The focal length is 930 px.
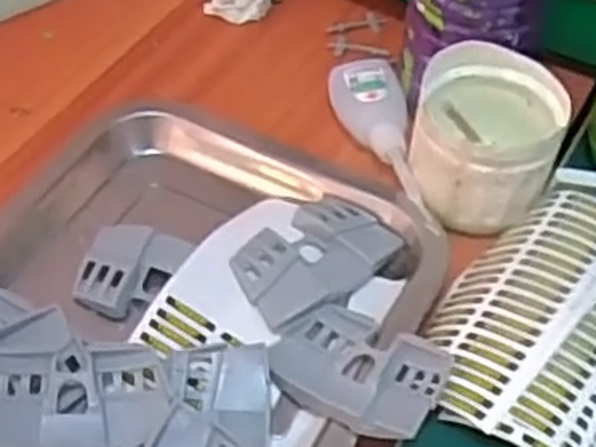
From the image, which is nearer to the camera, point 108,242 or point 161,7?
point 108,242

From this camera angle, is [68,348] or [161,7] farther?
[161,7]

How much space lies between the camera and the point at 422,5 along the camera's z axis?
17.03 inches

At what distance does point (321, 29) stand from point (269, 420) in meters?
0.25

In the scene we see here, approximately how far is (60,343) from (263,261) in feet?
0.30

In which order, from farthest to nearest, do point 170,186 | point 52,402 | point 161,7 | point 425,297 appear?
point 161,7 > point 170,186 > point 425,297 > point 52,402

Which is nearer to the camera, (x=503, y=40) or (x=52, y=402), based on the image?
(x=52, y=402)

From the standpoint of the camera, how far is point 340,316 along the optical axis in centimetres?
39.2

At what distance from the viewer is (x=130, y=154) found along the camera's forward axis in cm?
44.7

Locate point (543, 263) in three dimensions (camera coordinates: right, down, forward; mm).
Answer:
(99, 16, 383)

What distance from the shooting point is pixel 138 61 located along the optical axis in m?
0.51

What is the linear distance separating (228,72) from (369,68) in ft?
0.26

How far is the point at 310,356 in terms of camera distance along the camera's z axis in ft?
1.22

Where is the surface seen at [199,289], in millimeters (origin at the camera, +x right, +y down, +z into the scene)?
(-42, 28, 393)

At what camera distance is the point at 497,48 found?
42.4 cm

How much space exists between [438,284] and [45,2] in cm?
28.7

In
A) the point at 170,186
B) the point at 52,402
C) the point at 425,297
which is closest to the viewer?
the point at 52,402

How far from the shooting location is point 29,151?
455 millimetres

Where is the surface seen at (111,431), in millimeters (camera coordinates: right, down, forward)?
(-70, 78, 348)

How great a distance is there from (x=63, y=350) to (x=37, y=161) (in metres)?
0.12

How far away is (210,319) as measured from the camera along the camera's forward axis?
386 mm

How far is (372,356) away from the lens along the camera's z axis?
37.0 cm

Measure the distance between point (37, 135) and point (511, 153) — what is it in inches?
9.14
